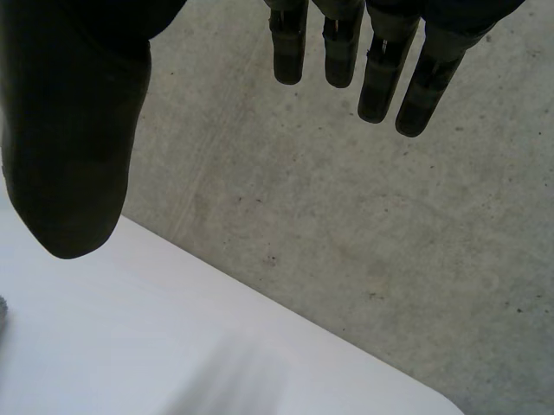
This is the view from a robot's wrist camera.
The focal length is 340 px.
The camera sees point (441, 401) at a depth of 61.3 centimetres.
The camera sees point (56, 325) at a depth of 38.8 centimetres.
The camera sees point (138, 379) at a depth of 37.5 centimetres.
